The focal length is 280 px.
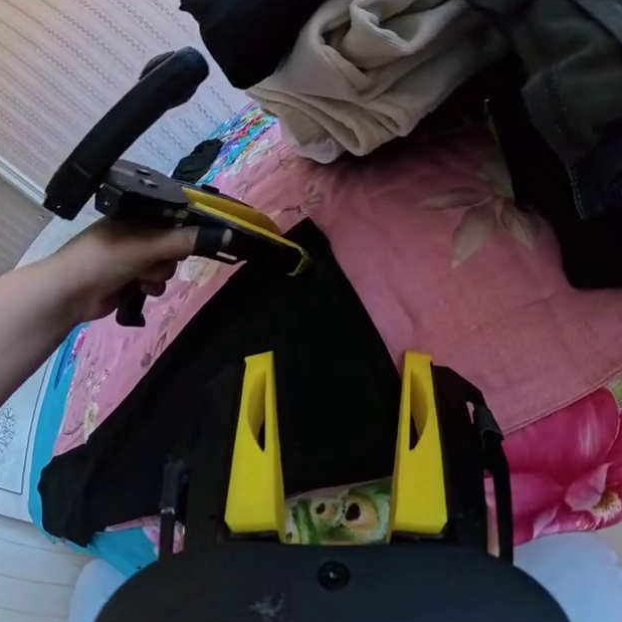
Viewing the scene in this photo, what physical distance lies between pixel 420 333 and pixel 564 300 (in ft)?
0.35

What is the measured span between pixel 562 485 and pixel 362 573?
0.17 meters

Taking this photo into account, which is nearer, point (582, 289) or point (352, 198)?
point (582, 289)

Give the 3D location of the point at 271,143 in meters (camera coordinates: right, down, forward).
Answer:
(-0.100, -0.409, 0.625)

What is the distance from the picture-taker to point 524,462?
0.12 meters

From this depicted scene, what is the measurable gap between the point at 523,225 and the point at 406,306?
0.399 feet

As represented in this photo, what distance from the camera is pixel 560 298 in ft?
0.47

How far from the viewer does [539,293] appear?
0.506 ft

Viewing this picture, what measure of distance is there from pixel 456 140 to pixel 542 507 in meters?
0.37

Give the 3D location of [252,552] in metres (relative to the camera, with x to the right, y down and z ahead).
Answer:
(-0.013, 0.047, 0.042)

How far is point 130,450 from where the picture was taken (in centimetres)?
32.2

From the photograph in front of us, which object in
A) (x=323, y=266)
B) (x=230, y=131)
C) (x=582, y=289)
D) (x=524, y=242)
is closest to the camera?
(x=582, y=289)

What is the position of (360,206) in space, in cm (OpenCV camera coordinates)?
(5.2, -11.5, 29.5)

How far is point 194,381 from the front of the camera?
30.5 cm

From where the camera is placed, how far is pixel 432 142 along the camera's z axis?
295 millimetres

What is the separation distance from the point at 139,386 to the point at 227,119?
195.7 cm

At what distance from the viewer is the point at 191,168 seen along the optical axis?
1.04 m

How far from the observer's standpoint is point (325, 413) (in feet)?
0.65

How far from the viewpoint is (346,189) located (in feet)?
1.07

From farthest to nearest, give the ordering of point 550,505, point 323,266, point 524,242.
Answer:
point 323,266, point 524,242, point 550,505

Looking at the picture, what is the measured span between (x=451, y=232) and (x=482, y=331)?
93mm

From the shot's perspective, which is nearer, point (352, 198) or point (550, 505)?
point (550, 505)

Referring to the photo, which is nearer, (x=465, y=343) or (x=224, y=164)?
(x=465, y=343)
